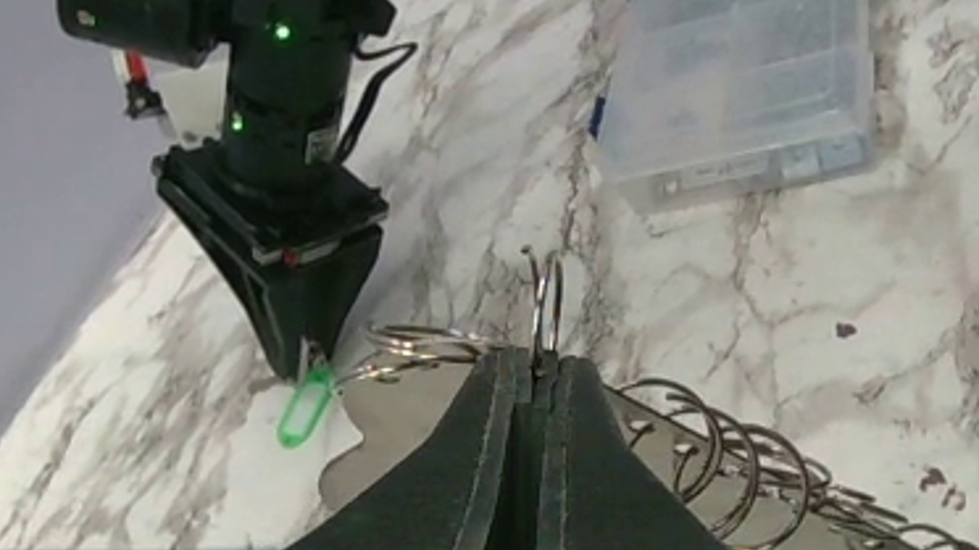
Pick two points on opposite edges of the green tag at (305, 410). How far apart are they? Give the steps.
Physical size: about 4.7 cm
Edges: (288, 445), (327, 368)
Size in pixels = sqrt((327 - 288)^2 + (445 - 368)^2) = 86 px
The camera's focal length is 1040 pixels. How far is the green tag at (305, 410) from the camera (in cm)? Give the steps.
Distance = focal length * physical size / size in pixels = 1040 * 4.7 / 86 = 56.8 cm
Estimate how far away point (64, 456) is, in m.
0.641
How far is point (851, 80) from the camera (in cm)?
46.6
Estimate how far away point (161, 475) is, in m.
0.584
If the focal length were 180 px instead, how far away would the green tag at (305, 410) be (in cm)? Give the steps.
Distance = focal length * physical size / size in pixels = 180 * 4.7 / 86 = 9.8 cm
